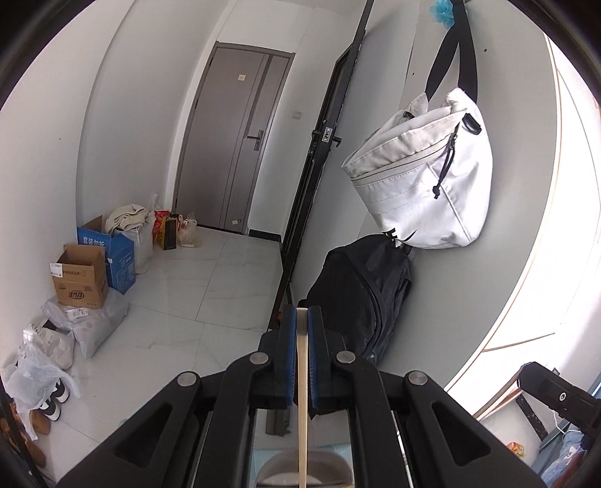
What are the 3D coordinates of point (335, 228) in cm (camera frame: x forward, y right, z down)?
(95.6, 14.9, -11.9)

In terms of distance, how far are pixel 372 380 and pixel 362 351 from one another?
0.361 m

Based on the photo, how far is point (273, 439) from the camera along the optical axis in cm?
62.3

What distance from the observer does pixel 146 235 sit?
1208mm

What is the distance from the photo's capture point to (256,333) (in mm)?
1139

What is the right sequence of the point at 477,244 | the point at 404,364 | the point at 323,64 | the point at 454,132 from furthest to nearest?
the point at 323,64 > the point at 404,364 > the point at 477,244 > the point at 454,132

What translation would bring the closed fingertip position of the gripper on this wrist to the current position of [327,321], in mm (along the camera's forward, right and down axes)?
(321, 55, 96)

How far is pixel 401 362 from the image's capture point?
0.405m

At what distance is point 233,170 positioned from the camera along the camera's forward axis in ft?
7.057

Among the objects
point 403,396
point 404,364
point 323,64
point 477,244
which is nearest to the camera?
point 403,396

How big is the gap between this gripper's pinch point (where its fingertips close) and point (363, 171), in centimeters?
24.1

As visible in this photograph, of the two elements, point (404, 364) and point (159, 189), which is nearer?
point (404, 364)

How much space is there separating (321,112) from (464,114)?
6.197 feet

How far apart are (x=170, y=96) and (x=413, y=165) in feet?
6.837

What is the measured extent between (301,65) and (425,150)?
234.4cm

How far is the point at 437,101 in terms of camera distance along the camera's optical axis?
0.338 metres

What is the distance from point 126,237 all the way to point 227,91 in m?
1.720

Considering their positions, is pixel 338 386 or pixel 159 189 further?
pixel 159 189

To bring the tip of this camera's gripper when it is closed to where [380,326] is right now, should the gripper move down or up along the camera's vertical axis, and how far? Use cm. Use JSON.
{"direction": "down", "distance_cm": 8.9}

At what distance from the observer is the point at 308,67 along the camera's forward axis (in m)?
1.743

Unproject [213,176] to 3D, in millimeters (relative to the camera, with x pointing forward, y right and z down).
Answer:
(2145, -878, -813)

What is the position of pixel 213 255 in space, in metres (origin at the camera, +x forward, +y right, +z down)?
(1.796, -0.706, -0.011)

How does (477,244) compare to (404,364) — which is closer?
(477,244)

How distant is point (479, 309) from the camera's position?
0.864 ft

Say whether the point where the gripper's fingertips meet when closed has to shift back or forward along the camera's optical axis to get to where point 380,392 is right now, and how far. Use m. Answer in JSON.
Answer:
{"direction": "back", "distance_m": 0.072}

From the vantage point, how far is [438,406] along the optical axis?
0.163 feet

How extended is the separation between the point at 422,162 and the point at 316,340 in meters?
0.242
